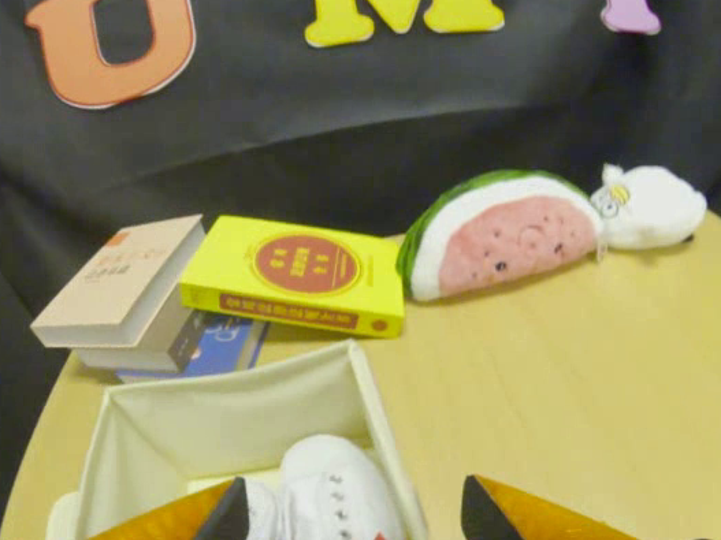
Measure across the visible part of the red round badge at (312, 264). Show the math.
True size ≈ 13.1 cm
Edge pixels: (255, 258), (358, 270)
Size in pixels = √((358 - 255)² + (270 - 258)²) = 104 px
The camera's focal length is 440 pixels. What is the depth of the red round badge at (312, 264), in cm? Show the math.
Depth = focal length × true size / size in pixels = 440 × 13.1 / 104 = 55.4 cm
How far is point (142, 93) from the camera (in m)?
0.61
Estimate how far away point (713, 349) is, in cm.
40.0
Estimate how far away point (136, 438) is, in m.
0.29
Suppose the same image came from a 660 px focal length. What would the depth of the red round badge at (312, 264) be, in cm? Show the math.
Depth = focal length × true size / size in pixels = 660 × 13.1 / 104 = 83.1 cm
